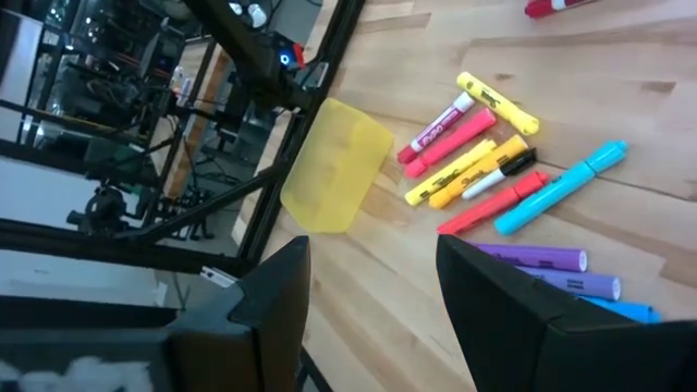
1. Which way, and how far, should the hand shift sideways to be centered on the loose markers @ (491, 173)?
5.5 in to the right
2. How far should the end effector advance along its axis to be level with the loose markers @ (491, 173)?
9.9 in
